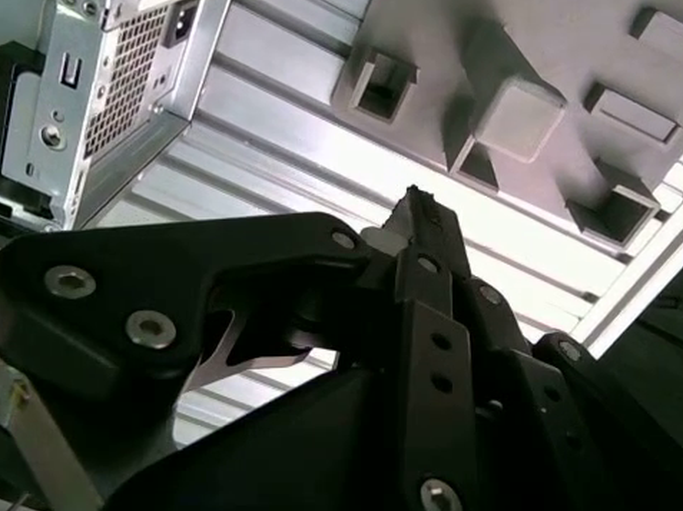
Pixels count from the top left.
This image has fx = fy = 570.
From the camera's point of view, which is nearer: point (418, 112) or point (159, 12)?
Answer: point (159, 12)
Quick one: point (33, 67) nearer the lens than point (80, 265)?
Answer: no
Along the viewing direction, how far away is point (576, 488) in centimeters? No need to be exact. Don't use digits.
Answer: seven centimetres
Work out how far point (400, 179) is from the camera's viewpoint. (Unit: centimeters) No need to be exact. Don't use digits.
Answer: thirty-nine centimetres
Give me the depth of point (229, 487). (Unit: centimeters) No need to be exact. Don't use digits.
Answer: six centimetres
